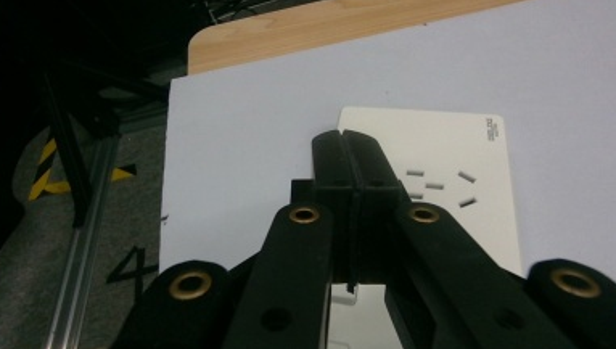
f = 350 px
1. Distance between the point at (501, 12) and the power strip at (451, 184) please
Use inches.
7.7 inches
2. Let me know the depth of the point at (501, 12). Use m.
0.275 meters
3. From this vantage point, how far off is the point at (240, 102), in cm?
25.0 centimeters
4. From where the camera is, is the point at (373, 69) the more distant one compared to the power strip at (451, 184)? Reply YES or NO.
YES
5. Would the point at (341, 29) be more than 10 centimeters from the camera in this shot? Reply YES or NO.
YES
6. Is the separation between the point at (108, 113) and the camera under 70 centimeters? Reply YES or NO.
NO
